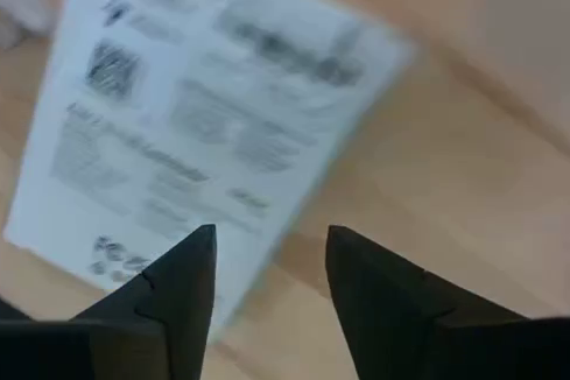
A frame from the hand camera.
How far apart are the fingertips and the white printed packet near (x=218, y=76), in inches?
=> 2.2 inches.
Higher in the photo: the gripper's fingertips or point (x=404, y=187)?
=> Point (x=404, y=187).
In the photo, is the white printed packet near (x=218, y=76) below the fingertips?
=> No.
